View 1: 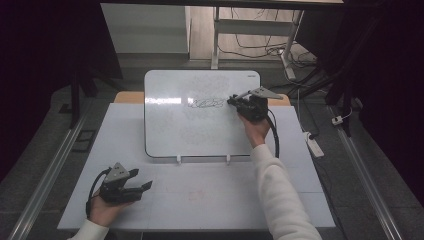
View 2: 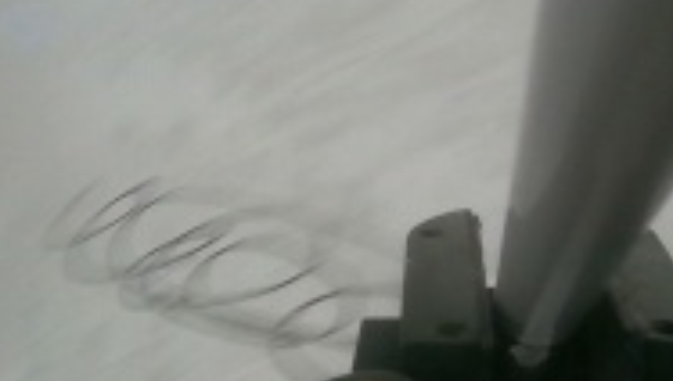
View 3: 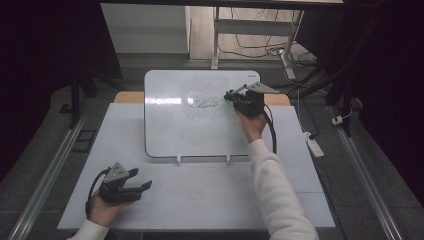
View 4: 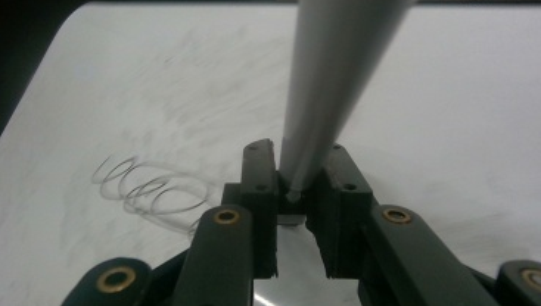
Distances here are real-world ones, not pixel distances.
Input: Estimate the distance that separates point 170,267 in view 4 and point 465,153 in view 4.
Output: 99 mm
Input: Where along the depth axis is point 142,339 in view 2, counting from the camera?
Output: 178 mm
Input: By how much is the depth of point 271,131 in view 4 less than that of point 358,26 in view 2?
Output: 31 mm
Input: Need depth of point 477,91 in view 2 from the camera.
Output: 148 mm
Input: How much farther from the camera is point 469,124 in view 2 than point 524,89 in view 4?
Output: 39 mm
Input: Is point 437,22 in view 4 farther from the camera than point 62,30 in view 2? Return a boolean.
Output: false
